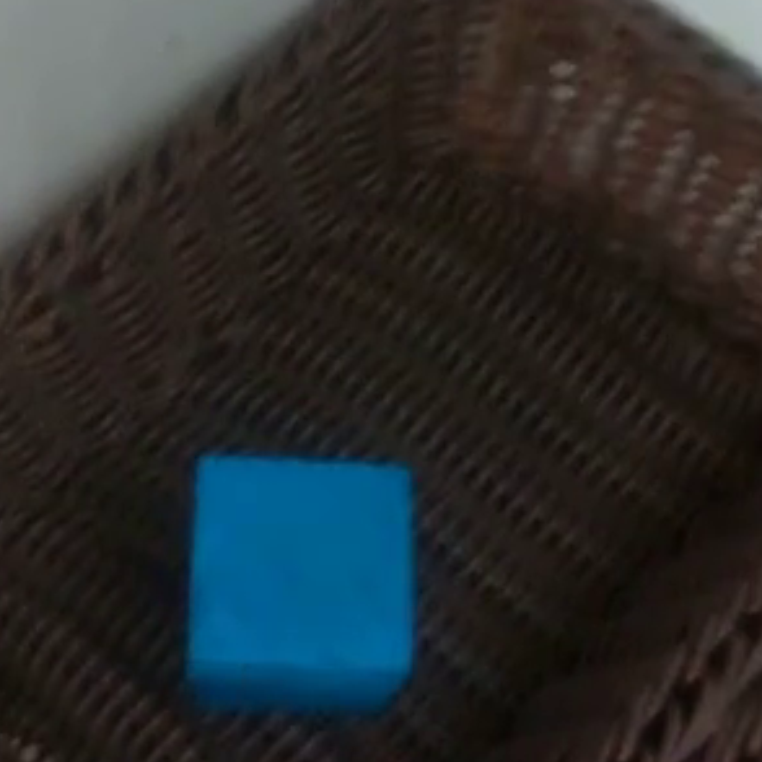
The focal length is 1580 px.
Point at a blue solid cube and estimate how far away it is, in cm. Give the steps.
Location: (299, 594)
Endpoints: (298, 711), (306, 463)
Apparent span = sqrt((306 - 298)^2 + (711 - 463)^2) = 248 px
Real span ≈ 6.0 cm
Distance from the camera = focal length * real span / apparent span = 1580 * 6.0 / 248 = 38.2 cm
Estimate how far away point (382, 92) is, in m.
0.438
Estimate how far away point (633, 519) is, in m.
0.421
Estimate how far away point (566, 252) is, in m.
0.455
